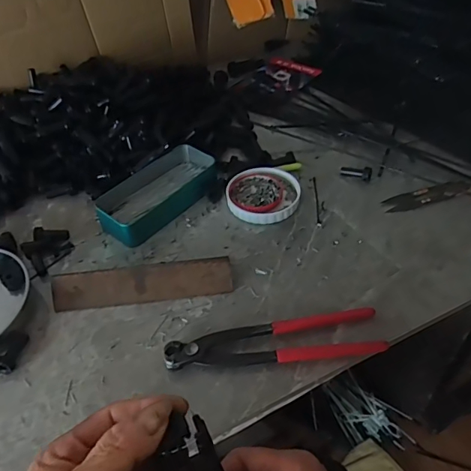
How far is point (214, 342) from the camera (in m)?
0.41
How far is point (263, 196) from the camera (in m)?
0.56
